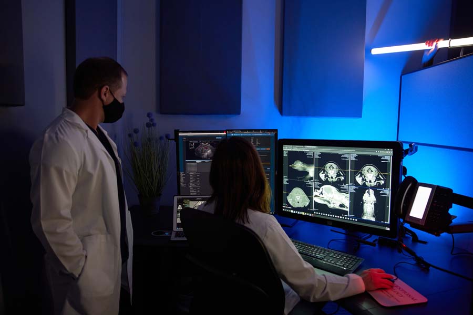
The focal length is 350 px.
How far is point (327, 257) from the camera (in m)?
1.53
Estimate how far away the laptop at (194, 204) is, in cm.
202.7
